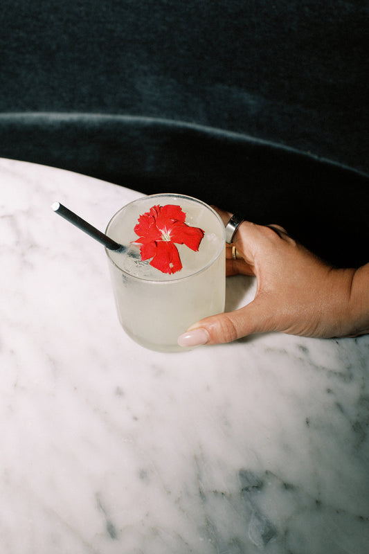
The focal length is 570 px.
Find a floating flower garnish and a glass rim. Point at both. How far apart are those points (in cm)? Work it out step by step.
Floating flower garnish: pixel (165, 237), depth: about 39.5 cm
Glass rim: pixel (177, 278), depth: about 37.5 cm
Offset in the image plane: about 3.0 cm
Depth offset = 39.5 - 37.5 = 2.0 cm
Straight-line distance = sqrt(offset in the image plane^2 + depth offset^2) = sqrt(3.0^2 + 2.0^2) = 3.6 cm
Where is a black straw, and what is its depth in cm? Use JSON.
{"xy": [86, 227], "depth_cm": 38.7}
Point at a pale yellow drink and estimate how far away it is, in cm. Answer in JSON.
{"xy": [158, 289], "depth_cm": 38.1}
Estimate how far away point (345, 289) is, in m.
0.48
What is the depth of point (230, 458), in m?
0.41
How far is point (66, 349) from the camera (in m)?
0.46
